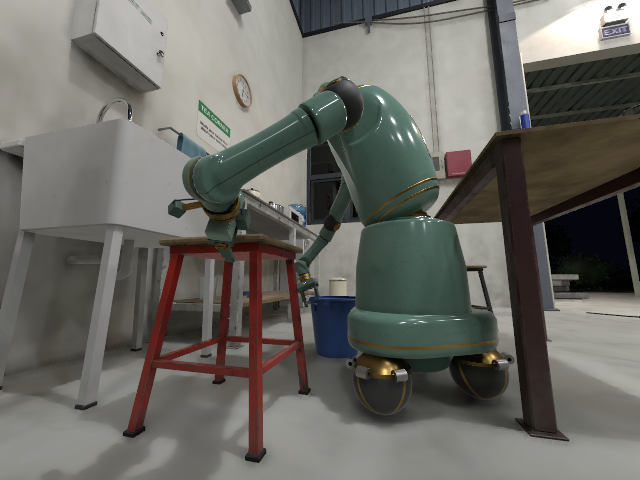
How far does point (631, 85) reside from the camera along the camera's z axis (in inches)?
195.85

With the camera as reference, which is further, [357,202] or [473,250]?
[473,250]

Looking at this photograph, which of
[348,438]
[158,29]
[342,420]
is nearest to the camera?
[348,438]

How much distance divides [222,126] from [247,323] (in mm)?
1730

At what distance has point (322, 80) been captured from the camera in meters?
4.610

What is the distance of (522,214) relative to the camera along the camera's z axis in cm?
67.1

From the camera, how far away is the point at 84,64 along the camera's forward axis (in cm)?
125.4

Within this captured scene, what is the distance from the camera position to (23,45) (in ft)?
3.417

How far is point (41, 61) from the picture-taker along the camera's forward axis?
109.5 centimetres

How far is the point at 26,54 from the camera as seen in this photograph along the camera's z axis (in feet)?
3.443

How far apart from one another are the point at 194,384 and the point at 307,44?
568.9 centimetres

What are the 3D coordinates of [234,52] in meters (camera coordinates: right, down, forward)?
(-0.843, -1.849, 2.556)

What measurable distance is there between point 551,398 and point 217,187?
853 mm

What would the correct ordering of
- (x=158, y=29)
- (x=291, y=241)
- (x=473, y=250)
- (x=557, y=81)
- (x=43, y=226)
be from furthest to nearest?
1. (x=557, y=81)
2. (x=473, y=250)
3. (x=291, y=241)
4. (x=158, y=29)
5. (x=43, y=226)

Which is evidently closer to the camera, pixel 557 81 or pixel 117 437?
pixel 117 437

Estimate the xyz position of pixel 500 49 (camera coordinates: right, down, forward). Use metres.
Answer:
(2.696, -2.846, 3.871)

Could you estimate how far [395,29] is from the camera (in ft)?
14.428

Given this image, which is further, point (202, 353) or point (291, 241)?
point (291, 241)

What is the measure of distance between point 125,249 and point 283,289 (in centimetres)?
233.7

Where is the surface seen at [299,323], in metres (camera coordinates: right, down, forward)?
(-0.066, 0.267, 0.829)

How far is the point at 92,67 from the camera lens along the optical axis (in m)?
1.288

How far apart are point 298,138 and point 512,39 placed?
4904 mm

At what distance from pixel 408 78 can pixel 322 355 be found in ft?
15.051
